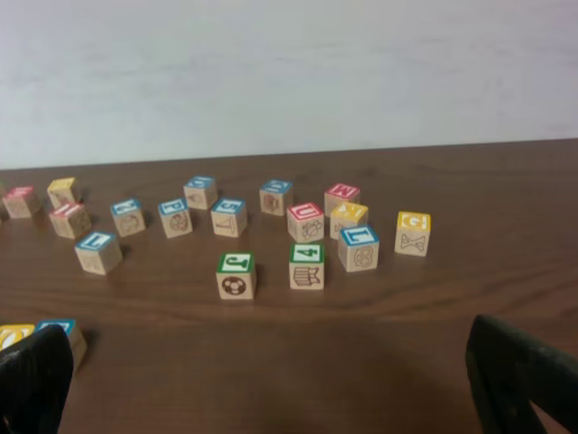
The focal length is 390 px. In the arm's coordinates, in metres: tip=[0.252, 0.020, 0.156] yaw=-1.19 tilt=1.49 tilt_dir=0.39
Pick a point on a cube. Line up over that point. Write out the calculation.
Cube: at (236, 271)
Spot straight below the gripper: below the picture
Error right in the picture ~ -0.035 m
Error up in the picture ~ 0.204 m
Picture right, in the arm's axes = (cos(yaw), sin(yaw)) = (cos(-1.19), sin(-1.19)) = (0.372, -0.928)
Picture up, in the arm's axes = (-sin(yaw), cos(yaw)) = (0.928, 0.372)
Move = error right * picture right + error up * picture up = -0.035 * (0.372, -0.928) + 0.204 * (0.928, 0.372) = (0.176, 0.108) m
Target = tip + move = (0.252, 0.020) + (0.176, 0.108) = (0.428, 0.128) m
Distance to move = sqrt(0.176**2 + 0.108**2) = 0.206 m
Already lined up (within 0.02 m)? 0.206 >= 0.02, so no
